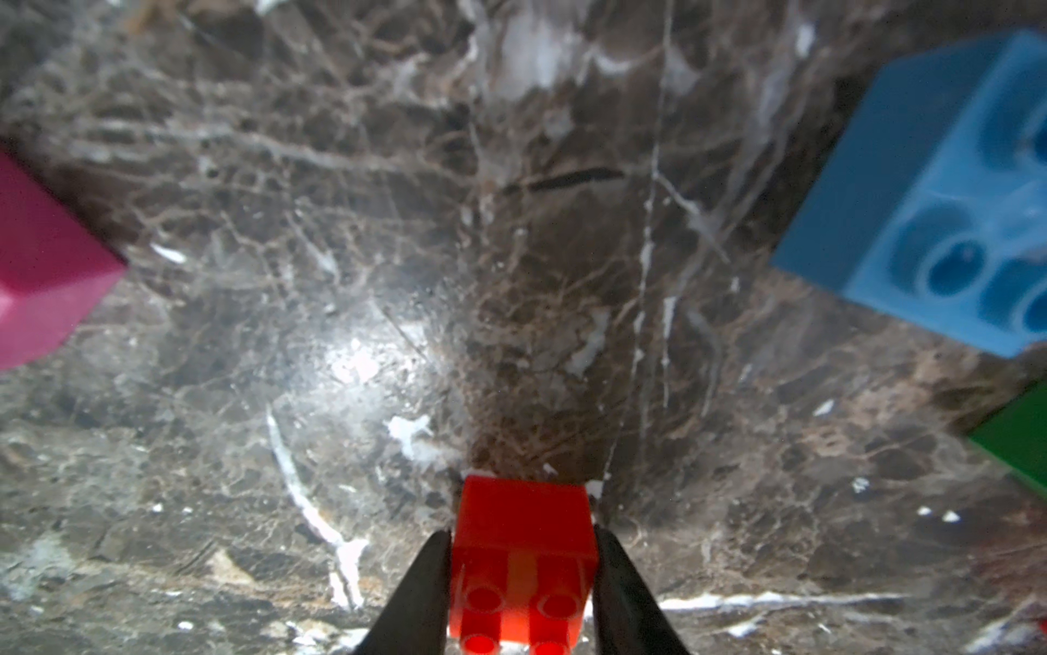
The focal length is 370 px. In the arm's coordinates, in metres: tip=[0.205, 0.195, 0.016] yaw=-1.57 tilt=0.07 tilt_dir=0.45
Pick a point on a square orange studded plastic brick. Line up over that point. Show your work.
Square orange studded plastic brick: at (525, 540)
Going straight down, the gripper lands at: (520, 546)
Error right in the picture ≈ 0.001 m
Error up in the picture ≈ 0.013 m
Picture right, in the arm's axes = (cos(yaw), sin(yaw)) = (cos(-1.57), sin(-1.57)) = (0.001, -1.000)
Picture up, in the arm's axes = (-sin(yaw), cos(yaw)) = (1.000, 0.001)
Move = error right × picture right + error up × picture up = 0.001 × (0.001, -1.000) + 0.013 × (1.000, 0.001) = (0.013, -0.001) m
New position = tip + move = (0.205, 0.195) + (0.013, -0.001) = (0.218, 0.194) m
Distance to move = √(0.013² + (-0.001)²) = 0.013 m
Lined up before the move (within 0.02 m)? 0.013 < 0.02, so yes
